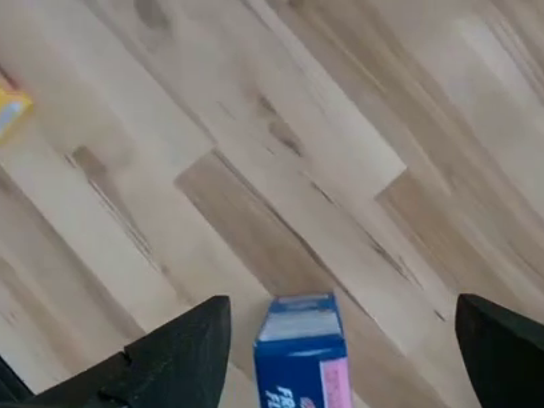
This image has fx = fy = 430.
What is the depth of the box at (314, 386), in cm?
18.8
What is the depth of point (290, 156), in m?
0.306
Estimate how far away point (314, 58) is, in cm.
30.2
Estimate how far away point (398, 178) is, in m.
0.305
